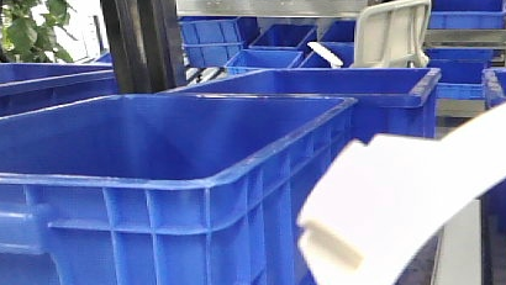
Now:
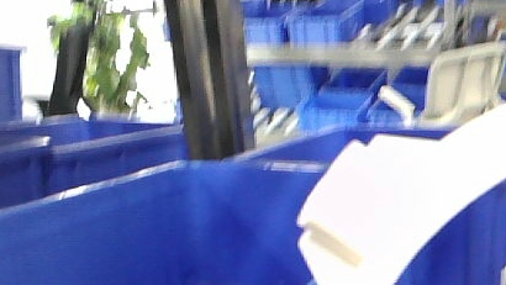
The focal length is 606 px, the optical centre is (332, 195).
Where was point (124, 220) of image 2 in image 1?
[63, 144]
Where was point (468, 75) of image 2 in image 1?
[393, 29]
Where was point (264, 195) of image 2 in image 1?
[198, 123]
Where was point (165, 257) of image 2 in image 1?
hidden
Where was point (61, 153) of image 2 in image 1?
out of view
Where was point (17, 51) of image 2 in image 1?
out of view
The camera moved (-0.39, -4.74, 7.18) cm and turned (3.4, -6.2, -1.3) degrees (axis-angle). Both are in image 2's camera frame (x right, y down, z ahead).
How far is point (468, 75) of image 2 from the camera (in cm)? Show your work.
Match in image 1: (393, 29)
Lens distortion: small
Corrected for the turn = (393, 29) rotated by (-3.4, 6.2, 1.3) degrees = (462, 67)
Shift in y = 67 - 75 = -8 px, too small to triangulate
Estimated depth: about 243.2 cm
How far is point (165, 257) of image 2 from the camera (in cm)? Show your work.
Match in image 1: hidden, so can't triangulate
Estimated depth: about 71.4 cm
